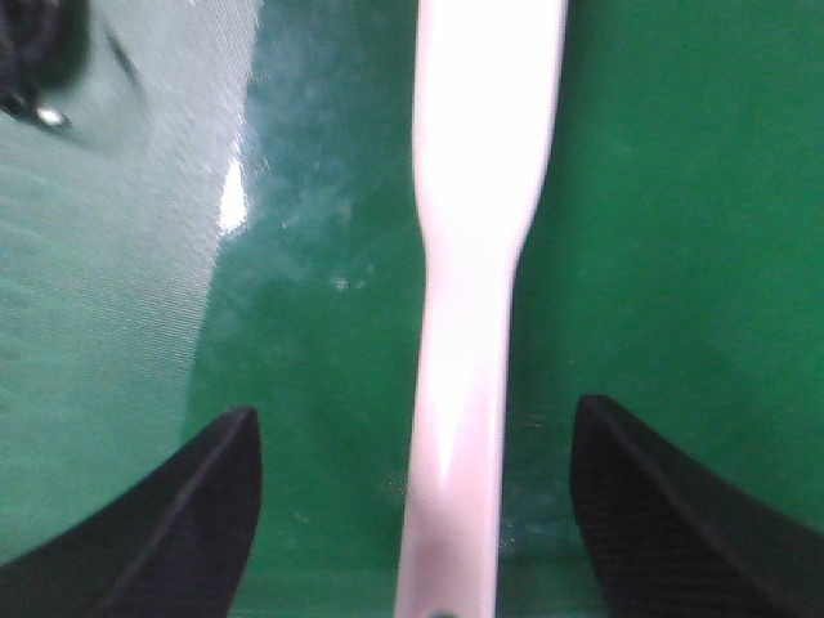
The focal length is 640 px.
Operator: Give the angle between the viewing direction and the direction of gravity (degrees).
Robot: 7
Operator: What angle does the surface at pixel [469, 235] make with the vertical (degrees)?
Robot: 78
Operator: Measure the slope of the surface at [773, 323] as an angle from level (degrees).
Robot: 0
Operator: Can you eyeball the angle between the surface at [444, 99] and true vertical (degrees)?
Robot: 76
